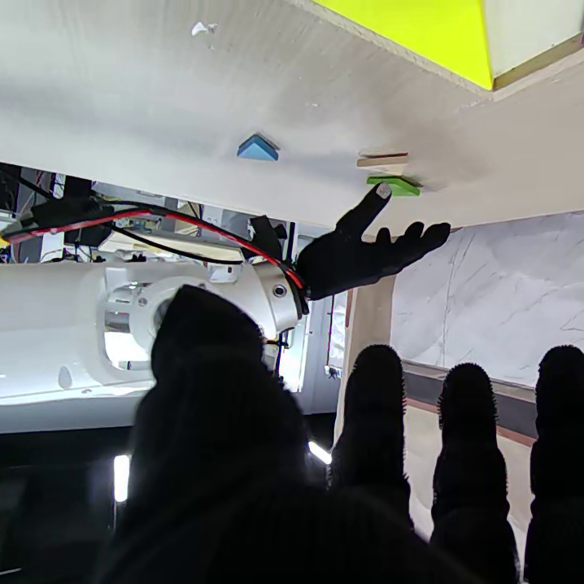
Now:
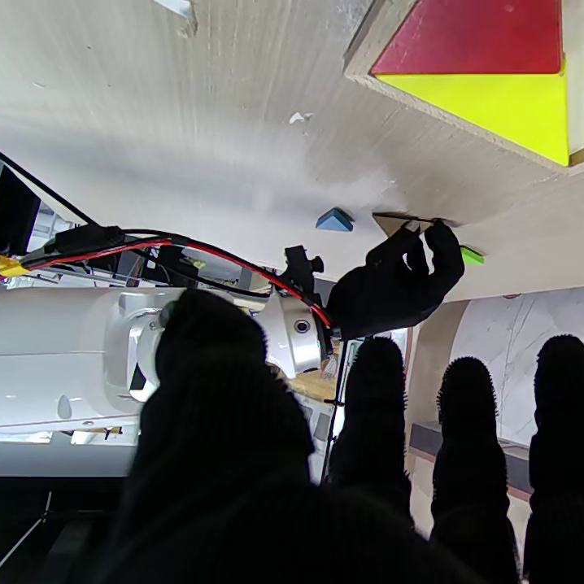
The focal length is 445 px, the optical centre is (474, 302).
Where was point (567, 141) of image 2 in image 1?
[489, 64]
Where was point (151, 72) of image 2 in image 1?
out of view
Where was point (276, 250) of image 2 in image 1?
[197, 183]
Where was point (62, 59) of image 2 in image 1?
out of view
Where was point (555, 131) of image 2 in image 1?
[475, 51]
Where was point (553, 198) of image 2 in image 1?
[482, 126]
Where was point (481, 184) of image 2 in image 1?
[408, 109]
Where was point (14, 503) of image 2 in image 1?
out of view
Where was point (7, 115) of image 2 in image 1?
out of view
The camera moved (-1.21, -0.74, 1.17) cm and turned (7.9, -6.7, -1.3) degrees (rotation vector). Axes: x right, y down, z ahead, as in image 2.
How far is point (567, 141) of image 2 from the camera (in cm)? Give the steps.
Same point in image 1: (489, 64)
Lens distortion: small
Corrected for the turn = (489, 64) rotated by (-7.9, 6.7, 1.3) degrees = (544, 137)
Disparity in x = 544 - 567 = -23 px
Pixels from centre = 544 - 474 = 70 px
Depth = (focal length * move right - pixels from centre * move ahead) / disparity = (445 * (-1.21) - 70 * 1.17) / (-23) = (-538.45 - 81.9) / (-23) = -620.35 / (-23) = 27.0 cm
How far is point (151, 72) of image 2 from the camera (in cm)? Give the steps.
Same point in image 1: out of view, so can't triangulate
Depth by eye ~ 26.7 cm
